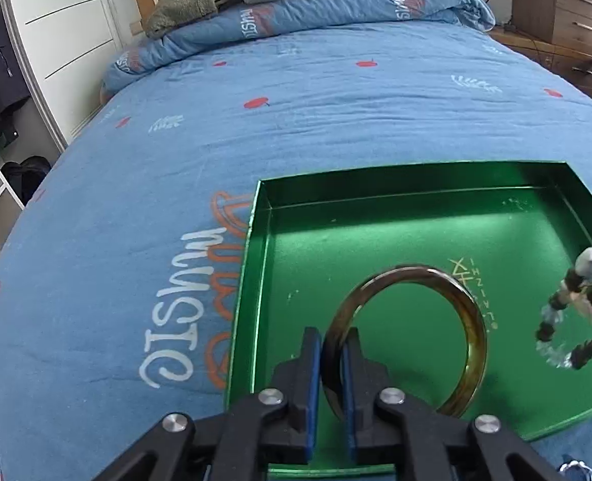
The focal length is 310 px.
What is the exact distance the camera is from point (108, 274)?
0.927 ft

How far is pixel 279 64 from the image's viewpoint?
0.636 meters

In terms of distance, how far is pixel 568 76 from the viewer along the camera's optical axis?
980mm

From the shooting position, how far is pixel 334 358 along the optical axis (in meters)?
0.108

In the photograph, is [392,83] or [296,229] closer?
[296,229]

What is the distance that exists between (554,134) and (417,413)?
0.450 metres

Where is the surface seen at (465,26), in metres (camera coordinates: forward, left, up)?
(0.843, -0.609, 0.829)

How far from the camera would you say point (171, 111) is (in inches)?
22.17

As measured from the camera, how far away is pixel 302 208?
0.900 feet

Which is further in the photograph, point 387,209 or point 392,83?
point 392,83

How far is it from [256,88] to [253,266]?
44.9 cm

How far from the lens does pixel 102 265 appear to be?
0.295 m

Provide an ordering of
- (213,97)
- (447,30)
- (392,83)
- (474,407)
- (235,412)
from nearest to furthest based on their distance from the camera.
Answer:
(235,412) < (474,407) < (392,83) < (213,97) < (447,30)

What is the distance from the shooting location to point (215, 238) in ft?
0.907

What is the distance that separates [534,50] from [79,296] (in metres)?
1.783

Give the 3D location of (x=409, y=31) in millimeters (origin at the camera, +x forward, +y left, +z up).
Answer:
(765, -331, 661)

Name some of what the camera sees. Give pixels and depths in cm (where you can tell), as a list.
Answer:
- green tray [255, 267]: 22.3 cm
- silver ring [577, 470]
- brown translucent bangle [476, 348]
- blue bedspread [387, 105]: 40.2 cm

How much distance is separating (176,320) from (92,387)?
0.103 m
